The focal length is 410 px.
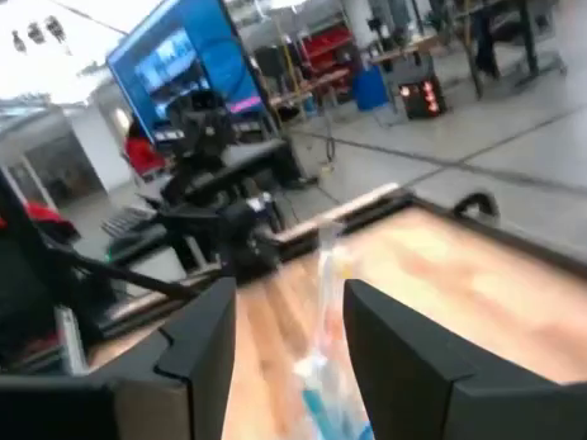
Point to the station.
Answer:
(325, 311)

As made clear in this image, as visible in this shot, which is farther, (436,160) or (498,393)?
(436,160)

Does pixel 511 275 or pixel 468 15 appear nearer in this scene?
pixel 511 275

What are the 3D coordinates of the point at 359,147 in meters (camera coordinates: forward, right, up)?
(4.936, 0.755, 0.846)

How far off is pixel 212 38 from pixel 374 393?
1.233 m

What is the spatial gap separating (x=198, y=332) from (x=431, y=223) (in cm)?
75.9

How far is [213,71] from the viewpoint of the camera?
1.225 meters

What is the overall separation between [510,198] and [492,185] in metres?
0.265

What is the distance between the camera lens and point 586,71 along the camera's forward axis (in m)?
4.496

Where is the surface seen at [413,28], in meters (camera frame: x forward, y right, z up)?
(5.636, 1.574, 2.535)

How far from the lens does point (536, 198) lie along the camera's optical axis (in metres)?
2.527

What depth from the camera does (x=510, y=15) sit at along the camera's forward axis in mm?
4897

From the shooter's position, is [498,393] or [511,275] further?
[511,275]

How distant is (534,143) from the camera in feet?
10.756

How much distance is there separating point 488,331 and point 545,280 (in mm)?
113

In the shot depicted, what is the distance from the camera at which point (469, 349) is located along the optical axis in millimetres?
70

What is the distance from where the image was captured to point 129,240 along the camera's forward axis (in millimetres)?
1185

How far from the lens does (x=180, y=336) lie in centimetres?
7.1
